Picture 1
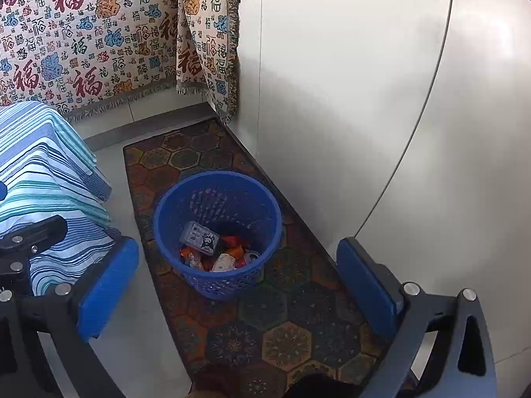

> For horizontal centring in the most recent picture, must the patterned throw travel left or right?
Right.
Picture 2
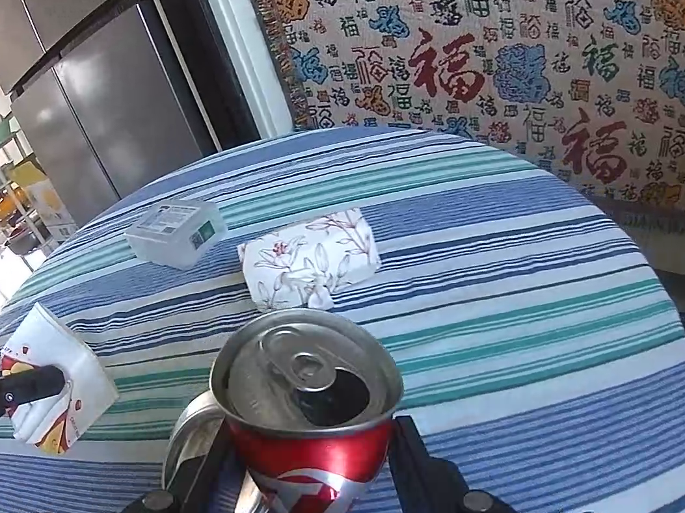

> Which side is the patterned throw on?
Right.
